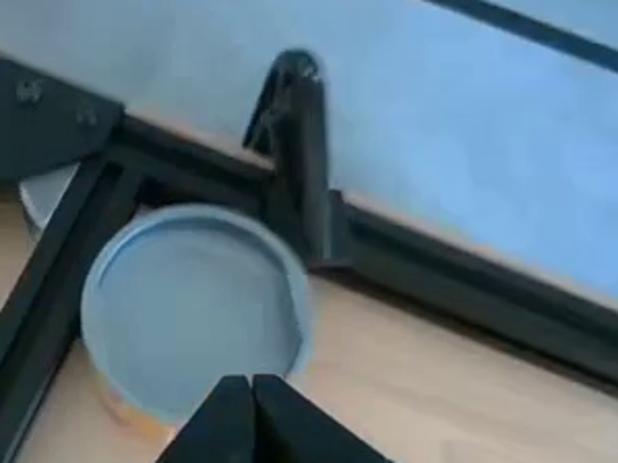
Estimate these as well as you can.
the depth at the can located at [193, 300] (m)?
approximately 0.183 meters

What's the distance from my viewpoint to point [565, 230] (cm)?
approximately 142.9 centimeters

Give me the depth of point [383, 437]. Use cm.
approximately 21.3 centimeters

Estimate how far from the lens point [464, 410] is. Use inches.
approximately 8.9 inches

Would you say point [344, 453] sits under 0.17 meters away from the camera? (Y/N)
Y

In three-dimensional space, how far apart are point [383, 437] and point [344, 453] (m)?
approximately 0.144 meters

